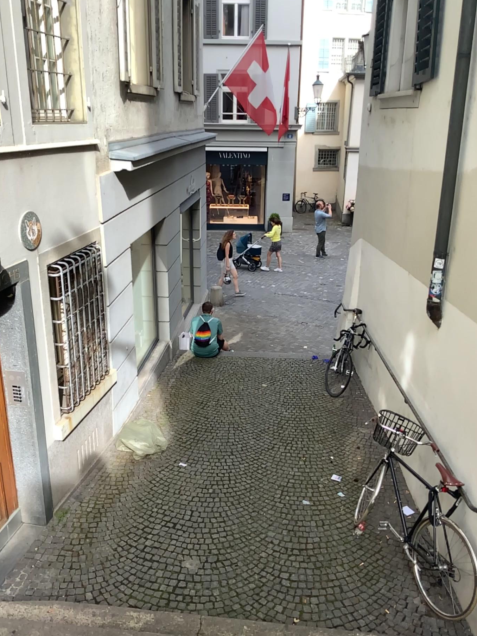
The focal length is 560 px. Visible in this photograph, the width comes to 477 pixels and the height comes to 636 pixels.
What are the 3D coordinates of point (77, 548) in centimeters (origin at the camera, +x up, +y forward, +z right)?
(-187, 459, -131)

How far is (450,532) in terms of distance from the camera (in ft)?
13.8

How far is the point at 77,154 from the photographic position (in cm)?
466

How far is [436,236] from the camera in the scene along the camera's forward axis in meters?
4.59

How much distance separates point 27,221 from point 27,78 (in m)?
1.35

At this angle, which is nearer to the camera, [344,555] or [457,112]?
[457,112]

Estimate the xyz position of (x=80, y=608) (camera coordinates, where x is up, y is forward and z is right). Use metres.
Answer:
(-1.97, 3.83, -1.07)

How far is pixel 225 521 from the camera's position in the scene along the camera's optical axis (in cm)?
494

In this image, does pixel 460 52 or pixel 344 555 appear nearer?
pixel 460 52

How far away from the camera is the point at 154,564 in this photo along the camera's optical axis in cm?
442

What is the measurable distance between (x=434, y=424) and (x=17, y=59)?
4.14 m

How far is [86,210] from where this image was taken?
194 inches

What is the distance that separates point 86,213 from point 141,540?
2.84 m

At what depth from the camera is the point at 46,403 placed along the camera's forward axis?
452 centimetres

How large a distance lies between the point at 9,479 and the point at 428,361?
143 inches

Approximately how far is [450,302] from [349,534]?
2138mm

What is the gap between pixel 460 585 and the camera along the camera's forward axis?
13.1ft

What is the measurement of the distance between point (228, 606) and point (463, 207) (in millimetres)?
3424

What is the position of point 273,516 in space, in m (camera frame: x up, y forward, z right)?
(-1.77, 5.03, 0.31)

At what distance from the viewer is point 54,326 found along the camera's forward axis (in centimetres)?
457
